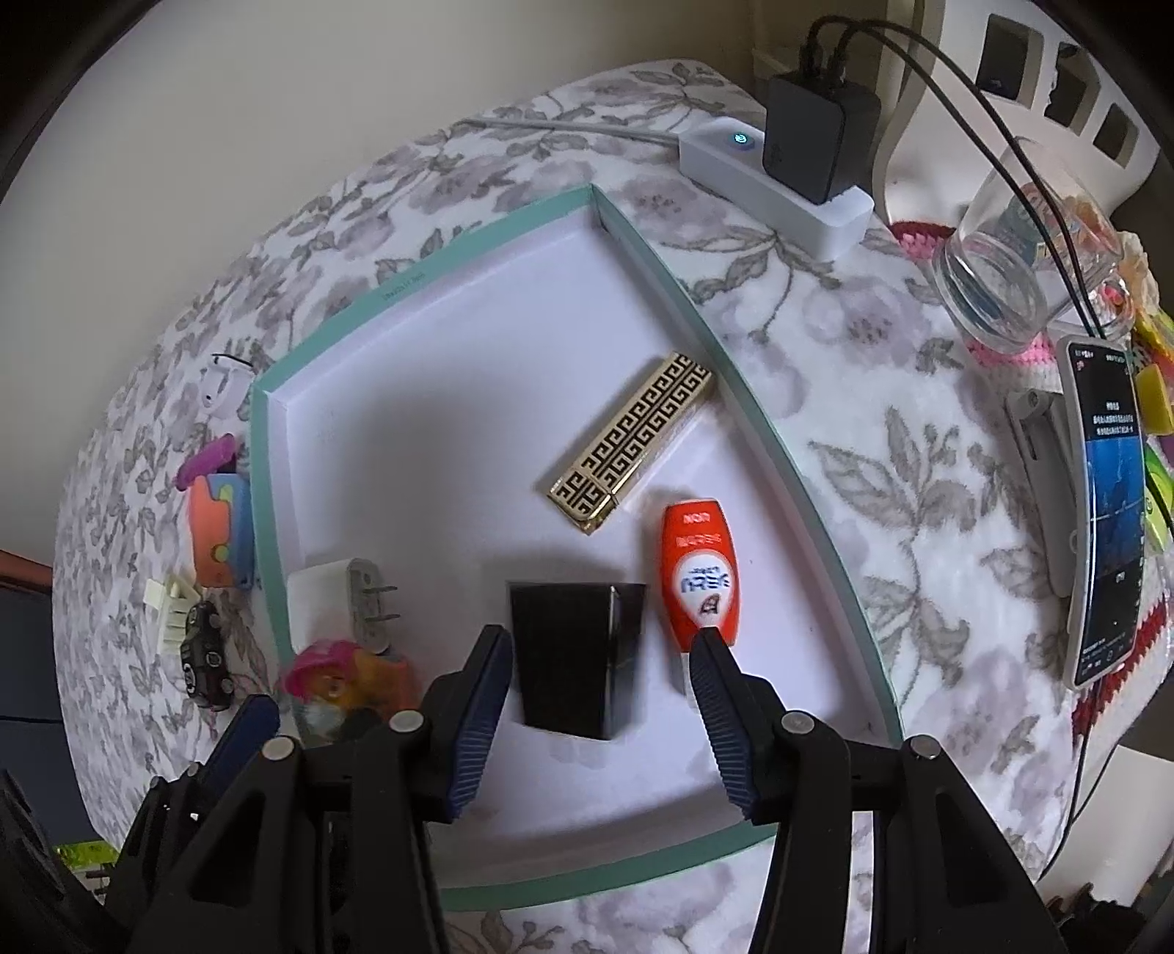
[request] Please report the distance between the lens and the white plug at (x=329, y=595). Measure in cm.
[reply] 16.6 cm
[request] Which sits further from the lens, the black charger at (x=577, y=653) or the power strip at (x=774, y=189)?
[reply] the power strip
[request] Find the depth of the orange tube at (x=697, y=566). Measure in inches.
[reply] 5.8 in
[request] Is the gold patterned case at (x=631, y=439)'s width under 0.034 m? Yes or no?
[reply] yes
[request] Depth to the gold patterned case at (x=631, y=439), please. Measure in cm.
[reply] 16.7 cm
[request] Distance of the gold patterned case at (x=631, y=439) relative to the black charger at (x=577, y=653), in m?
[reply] 0.080 m
